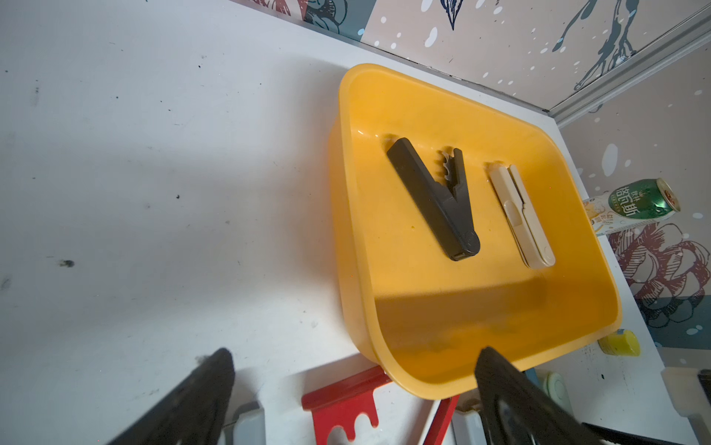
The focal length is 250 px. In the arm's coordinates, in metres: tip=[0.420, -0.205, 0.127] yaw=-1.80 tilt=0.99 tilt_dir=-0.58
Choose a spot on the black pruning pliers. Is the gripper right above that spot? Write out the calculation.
Black pruning pliers: pixel (443, 203)
Where the gripper would land: (284, 350)
Error right in the image ≈ 0.143 m
Error up in the image ≈ 0.130 m
Image right, in the arm's axes = (cos(yaw), sin(yaw)) = (cos(-1.80), sin(-1.80)) = (-0.227, -0.974)
Image up, in the arm's axes = (-sin(yaw), cos(yaw)) = (0.974, -0.227)
Move = error right × image right + error up × image up = 0.143 × (-0.227, -0.974) + 0.130 × (0.974, -0.227) = (0.094, -0.169) m
Target = tip + move = (0.420, -0.205) + (0.094, -0.169) = (0.514, -0.374) m
Distance to move = √(0.094² + (-0.169)²) = 0.193 m
Lined up (within 0.02 m)? 0.193 ≥ 0.02, so no
